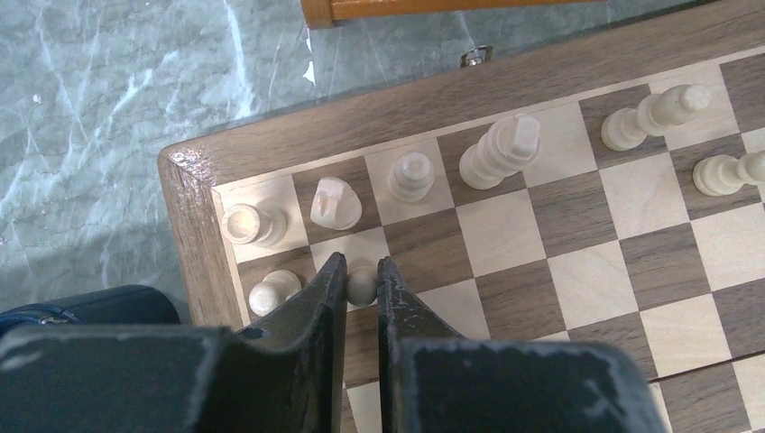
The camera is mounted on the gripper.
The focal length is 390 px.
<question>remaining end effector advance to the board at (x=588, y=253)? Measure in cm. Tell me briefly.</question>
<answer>About 0.9 cm.</answer>
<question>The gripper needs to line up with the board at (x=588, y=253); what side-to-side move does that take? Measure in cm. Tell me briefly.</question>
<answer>Should be 9.1 cm right.</answer>
